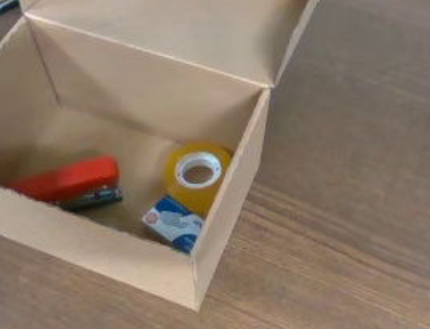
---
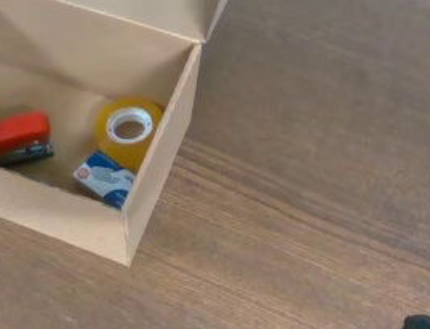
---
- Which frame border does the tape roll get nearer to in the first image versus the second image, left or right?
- Right.
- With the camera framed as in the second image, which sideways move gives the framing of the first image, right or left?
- Left.
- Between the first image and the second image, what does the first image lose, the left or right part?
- Right.
